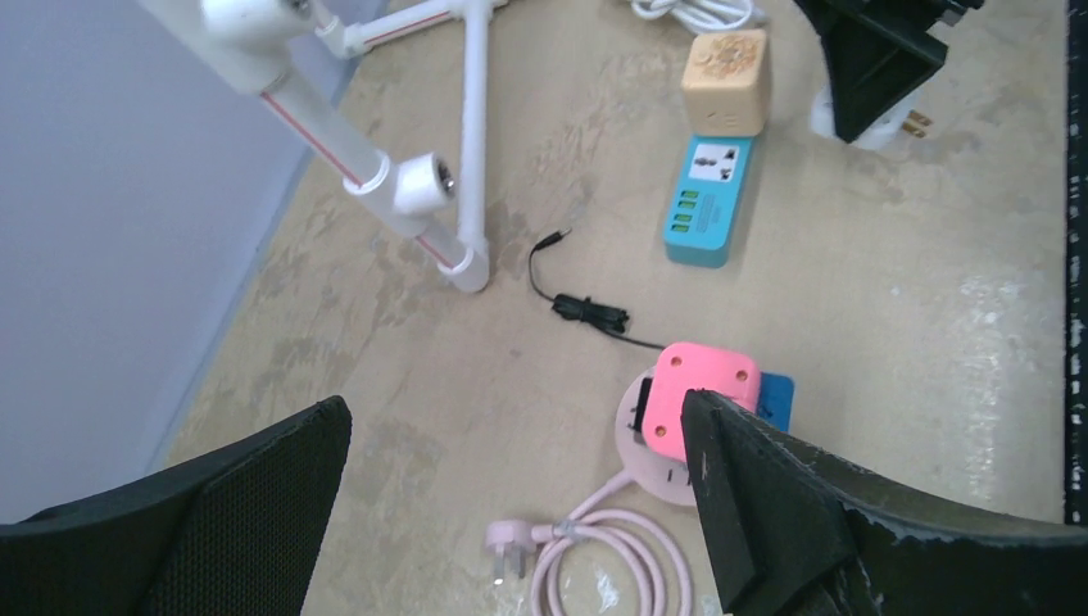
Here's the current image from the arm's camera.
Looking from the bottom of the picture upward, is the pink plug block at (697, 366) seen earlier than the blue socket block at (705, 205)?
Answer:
yes
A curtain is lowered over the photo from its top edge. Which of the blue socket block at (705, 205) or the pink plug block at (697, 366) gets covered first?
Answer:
the blue socket block
